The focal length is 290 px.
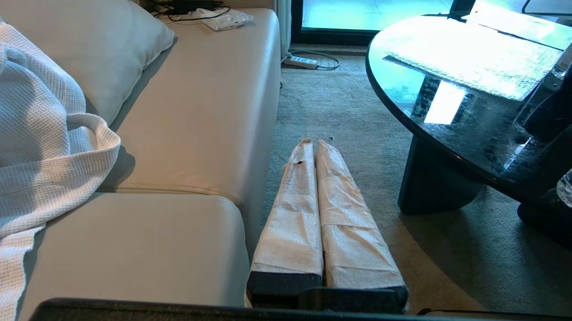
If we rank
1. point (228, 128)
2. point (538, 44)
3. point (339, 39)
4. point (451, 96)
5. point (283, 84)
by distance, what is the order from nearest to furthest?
point (228, 128) → point (451, 96) → point (538, 44) → point (283, 84) → point (339, 39)

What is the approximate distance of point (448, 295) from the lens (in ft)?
2.428

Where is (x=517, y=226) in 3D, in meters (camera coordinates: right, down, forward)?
(0.716, 0.181, 0.886)

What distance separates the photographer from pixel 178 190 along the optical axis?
42.6 centimetres

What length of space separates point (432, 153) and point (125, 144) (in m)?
0.668

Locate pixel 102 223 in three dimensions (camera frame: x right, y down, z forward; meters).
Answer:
(-0.237, 0.073, 0.373)

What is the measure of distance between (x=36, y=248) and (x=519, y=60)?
1005 millimetres

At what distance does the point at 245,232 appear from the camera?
481mm

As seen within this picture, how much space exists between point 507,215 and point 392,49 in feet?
2.142

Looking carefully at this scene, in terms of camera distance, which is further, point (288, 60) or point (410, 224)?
point (288, 60)

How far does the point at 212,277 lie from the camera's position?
331mm

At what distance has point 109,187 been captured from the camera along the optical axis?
43.4cm

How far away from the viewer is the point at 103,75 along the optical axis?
490 mm

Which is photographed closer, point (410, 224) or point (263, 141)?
point (263, 141)

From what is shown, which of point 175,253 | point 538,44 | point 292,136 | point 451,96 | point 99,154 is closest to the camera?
point 175,253

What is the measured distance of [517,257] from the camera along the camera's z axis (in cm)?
81.4

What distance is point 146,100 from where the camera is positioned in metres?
0.548

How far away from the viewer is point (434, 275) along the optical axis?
77.5cm

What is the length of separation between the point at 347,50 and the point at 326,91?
512mm

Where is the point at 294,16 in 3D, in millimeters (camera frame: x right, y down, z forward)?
(53, -916, 1736)

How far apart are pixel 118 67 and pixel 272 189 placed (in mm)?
591

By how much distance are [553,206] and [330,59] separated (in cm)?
148.3

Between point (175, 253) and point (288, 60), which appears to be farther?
point (288, 60)
